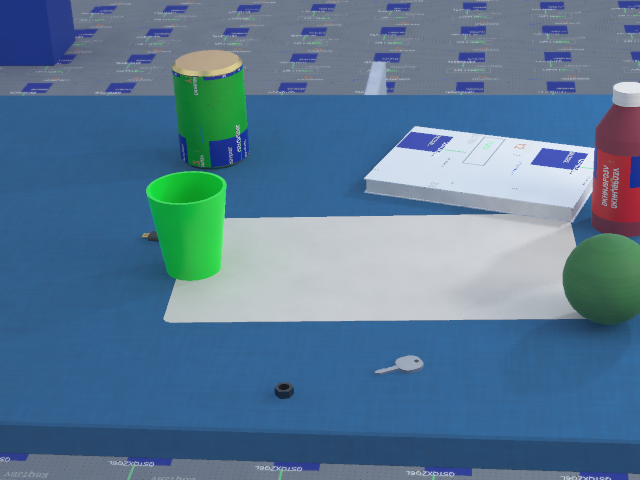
Which one is closer to the lens, the ball near (604, 279) or point (99, 35), in this image?
1. the ball near (604, 279)
2. point (99, 35)
1.
How far away from the viewer does the can near (211, 109) sit?
1. 0.2 meters
2. 0.8 meters
3. 0.4 meters
4. 1.4 meters
4.
Which sits further from the lens, point (597, 476) or the cup near (189, 223)?
1. the cup near (189, 223)
2. point (597, 476)
2.
From where this photo was taken, how far away is the key near (403, 365)?
1. 1.7 meters
2. 1.1 meters
3. 4.1 meters
4. 2.6 meters
2.
Looking at this photo, is point (212, 130) farther from the camera than point (79, 403)?
1. Yes
2. No
1.
What distance is point (625, 160) from the camera at?
1. 1.2 meters
2. 5.1 meters
3. 2.5 meters
1.
